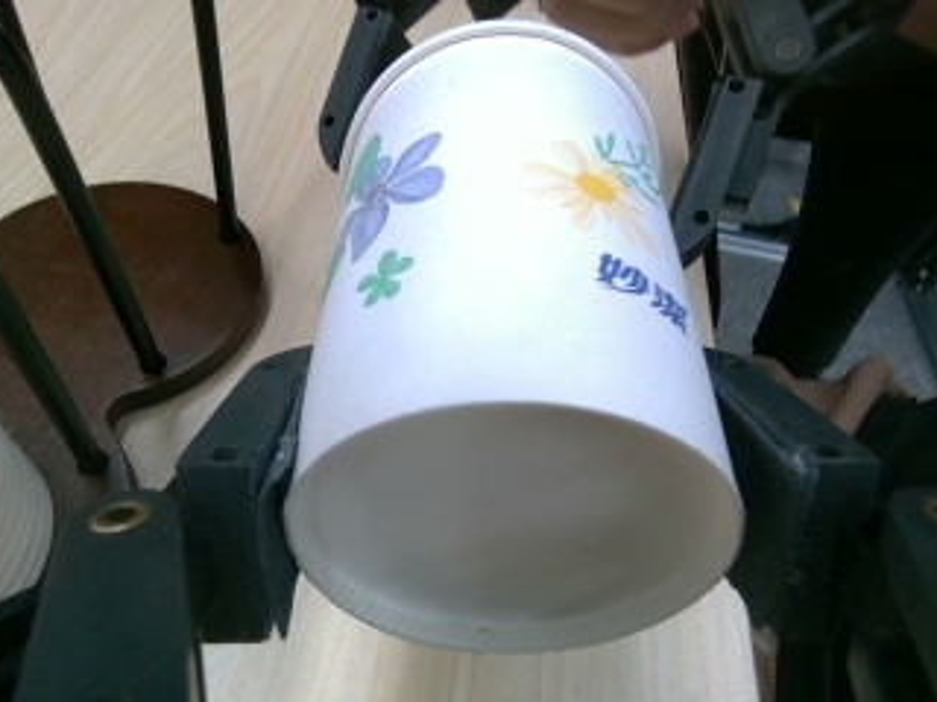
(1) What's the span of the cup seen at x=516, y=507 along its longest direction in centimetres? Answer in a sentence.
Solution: The maximum extent of the cup seen at x=516, y=507 is roughly 8.7 centimetres.
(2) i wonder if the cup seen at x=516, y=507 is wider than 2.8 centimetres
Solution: Yep
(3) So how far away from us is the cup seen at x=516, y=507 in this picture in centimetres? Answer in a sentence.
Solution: Relative to the camera, the cup seen at x=516, y=507 sits at a depth of 6.7 centimetres.
